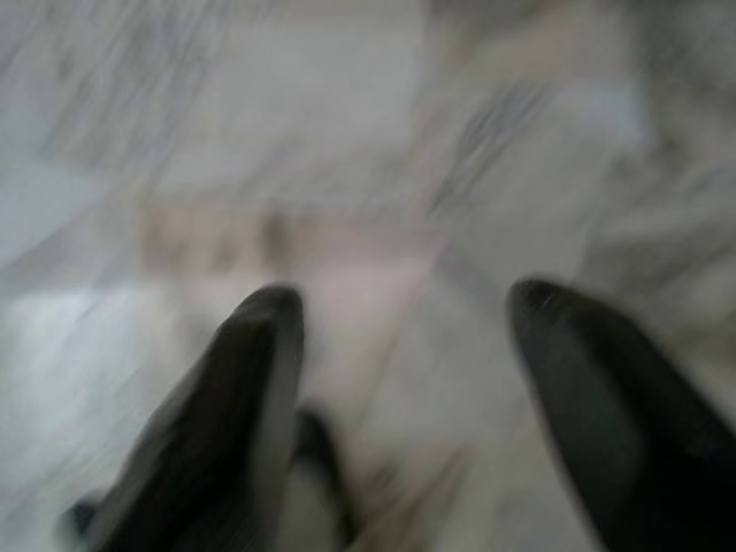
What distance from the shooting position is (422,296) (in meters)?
0.672

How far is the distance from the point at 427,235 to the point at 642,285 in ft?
1.483

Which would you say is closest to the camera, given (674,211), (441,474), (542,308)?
(542,308)

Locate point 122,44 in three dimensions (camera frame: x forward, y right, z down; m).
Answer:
(0.736, -0.387, -0.363)

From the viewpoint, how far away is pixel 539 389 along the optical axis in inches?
3.62

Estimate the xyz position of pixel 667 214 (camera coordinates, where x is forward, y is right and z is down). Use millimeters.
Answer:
(853, 557, -107)

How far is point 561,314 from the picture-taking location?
7.6 centimetres

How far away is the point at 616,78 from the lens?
85.8 cm

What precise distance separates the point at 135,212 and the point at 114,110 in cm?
16.9

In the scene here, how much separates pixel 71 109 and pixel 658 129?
39.80 inches

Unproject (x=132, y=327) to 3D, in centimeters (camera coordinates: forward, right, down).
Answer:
(67.0, -33.7, 7.9)

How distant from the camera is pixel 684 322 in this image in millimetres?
854

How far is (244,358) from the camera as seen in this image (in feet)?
0.220

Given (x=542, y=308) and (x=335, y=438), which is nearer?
(x=542, y=308)

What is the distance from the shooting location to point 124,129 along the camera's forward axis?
2.340ft

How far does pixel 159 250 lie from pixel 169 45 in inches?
13.07

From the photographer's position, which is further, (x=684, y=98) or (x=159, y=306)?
(x=684, y=98)

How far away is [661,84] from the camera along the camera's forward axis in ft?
2.826

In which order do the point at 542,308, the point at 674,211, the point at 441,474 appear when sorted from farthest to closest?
the point at 674,211
the point at 441,474
the point at 542,308

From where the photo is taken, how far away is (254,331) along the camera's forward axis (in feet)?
0.230

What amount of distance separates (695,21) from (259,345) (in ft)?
3.716

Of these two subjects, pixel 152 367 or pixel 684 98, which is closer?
pixel 152 367

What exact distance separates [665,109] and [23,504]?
47.96 inches
